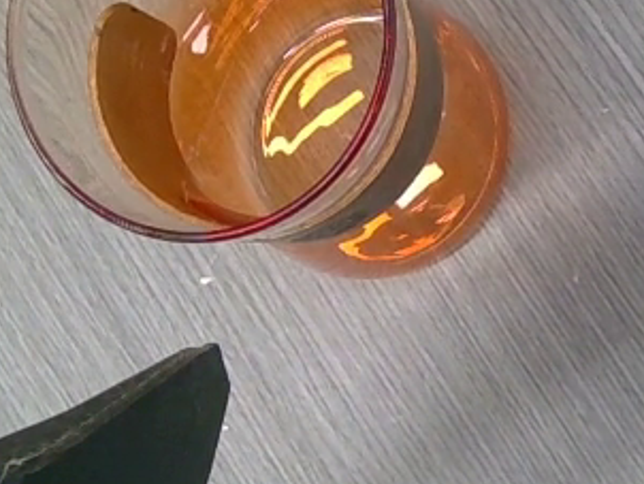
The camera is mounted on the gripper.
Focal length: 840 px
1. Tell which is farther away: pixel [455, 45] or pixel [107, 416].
pixel [455, 45]
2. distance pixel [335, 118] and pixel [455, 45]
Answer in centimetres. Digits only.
4.4
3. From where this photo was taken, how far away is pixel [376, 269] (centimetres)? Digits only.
27.1
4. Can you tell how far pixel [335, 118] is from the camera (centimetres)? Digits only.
26.8
